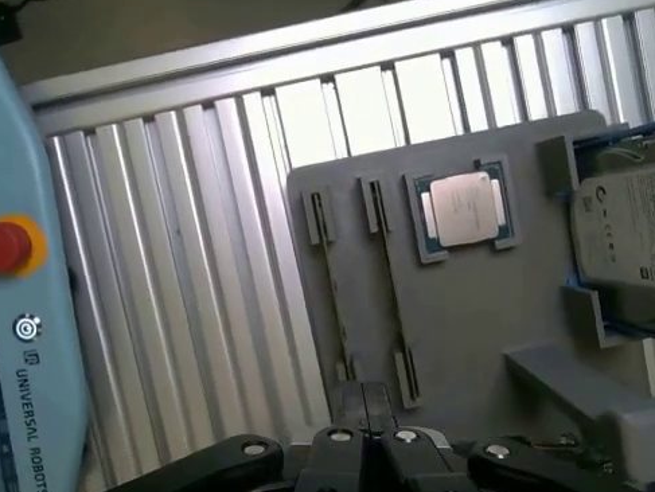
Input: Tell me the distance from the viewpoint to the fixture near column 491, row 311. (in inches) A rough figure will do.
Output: I'd estimate 14 in.
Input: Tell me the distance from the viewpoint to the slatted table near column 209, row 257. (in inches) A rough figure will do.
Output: I'd estimate 14 in.
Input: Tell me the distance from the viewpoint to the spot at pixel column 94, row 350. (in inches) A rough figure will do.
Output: I'd estimate 14 in.
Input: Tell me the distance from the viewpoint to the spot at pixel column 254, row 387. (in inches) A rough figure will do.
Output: I'd estimate 14 in.
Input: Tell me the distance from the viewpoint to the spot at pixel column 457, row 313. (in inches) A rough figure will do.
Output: I'd estimate 14 in.
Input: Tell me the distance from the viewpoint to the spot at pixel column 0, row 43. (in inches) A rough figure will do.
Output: I'd estimate 47 in.
